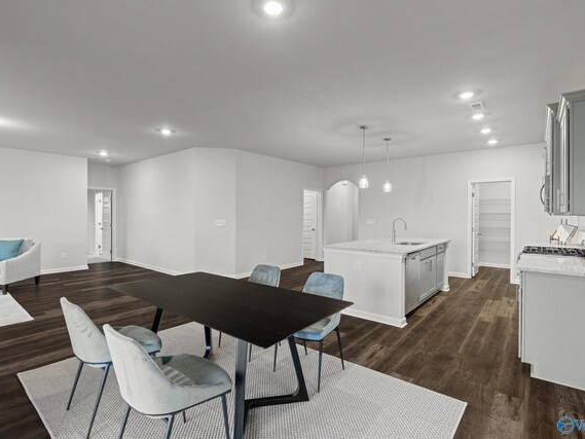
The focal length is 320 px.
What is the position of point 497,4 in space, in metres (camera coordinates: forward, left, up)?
(1.93, -1.25, 1.31)

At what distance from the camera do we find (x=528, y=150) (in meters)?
5.77

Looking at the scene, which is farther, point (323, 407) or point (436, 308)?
point (436, 308)

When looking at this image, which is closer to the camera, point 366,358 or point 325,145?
point 366,358

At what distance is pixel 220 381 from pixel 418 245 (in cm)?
346

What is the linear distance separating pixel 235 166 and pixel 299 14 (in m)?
4.37

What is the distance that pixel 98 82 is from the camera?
3.12m

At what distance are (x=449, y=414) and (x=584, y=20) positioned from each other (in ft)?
8.98

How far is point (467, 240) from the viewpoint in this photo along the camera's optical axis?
20.9ft

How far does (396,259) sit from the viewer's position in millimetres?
3666

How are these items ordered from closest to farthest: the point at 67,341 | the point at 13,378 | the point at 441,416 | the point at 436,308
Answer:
the point at 441,416 → the point at 13,378 → the point at 67,341 → the point at 436,308

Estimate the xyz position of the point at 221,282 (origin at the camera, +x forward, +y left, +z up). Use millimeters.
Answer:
(2852, 642, -567)

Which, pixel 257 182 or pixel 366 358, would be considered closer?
pixel 366 358

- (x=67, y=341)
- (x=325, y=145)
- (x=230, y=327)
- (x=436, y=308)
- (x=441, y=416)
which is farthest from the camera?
(x=325, y=145)

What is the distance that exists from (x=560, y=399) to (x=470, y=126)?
361 centimetres

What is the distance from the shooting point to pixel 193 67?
2.79m

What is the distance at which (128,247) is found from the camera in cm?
806

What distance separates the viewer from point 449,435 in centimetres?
187

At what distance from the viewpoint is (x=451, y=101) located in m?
3.58

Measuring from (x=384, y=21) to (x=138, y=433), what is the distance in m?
3.02

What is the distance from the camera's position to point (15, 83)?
3140mm

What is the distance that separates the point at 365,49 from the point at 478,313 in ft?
11.8

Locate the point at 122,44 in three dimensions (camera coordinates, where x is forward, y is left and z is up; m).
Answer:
(2.42, 1.30, 1.34)
